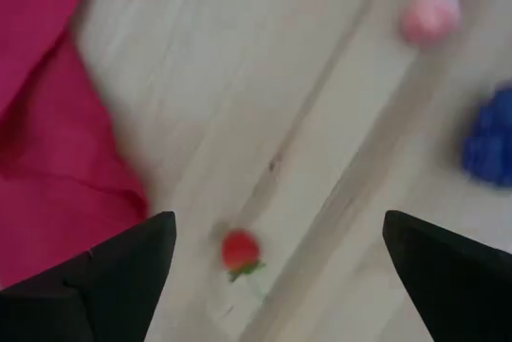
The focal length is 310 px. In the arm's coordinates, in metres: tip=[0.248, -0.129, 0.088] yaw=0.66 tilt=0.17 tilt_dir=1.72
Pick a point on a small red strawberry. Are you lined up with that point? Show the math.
Small red strawberry: pixel (240, 251)
Spot straight below the gripper: (258, 173)
Gap right in the picture: about -0.013 m
Gap up in the picture: about -0.048 m
Picture right, in the arm's axes = (cos(yaw), sin(yaw)) = (cos(0.66), sin(0.66)) = (0.790, 0.613)
Picture up, in the arm's axes = (-sin(yaw), cos(yaw)) = (-0.613, 0.790)
Move = gap right * picture right + gap up * picture up = -0.013 * (0.790, 0.613) + (-0.048) * (-0.613, 0.790) = (0.019, -0.046) m
Goal = tip + move = (0.248, -0.129) + (0.019, -0.046) = (0.267, -0.175) m
Length of the move = sqrt(0.019^2 + (-0.046)^2) = 0.050 m
Lined up (within 0.02 m)? 0.050 >= 0.02, so no
